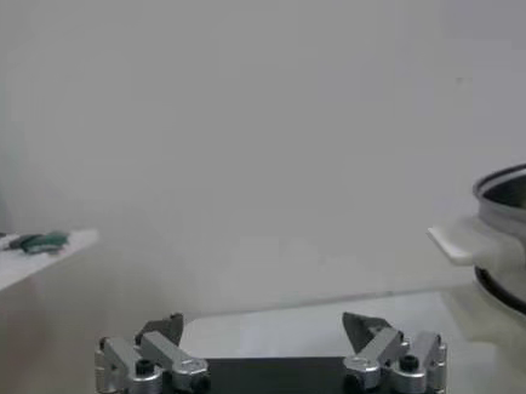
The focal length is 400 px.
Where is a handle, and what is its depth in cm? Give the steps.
Pixel: (475, 245)
Opposite edges: (429, 233), (525, 252)
Span in pixels = √((525 − 429)² + (252 − 233)²) = 98 px
True span ≈ 7.5 cm
Depth = focal length × true span / span in pixels = 400 × 7.5 / 98 = 30.6 cm
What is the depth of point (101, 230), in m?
0.74
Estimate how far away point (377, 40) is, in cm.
59.1
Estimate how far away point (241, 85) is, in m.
0.64
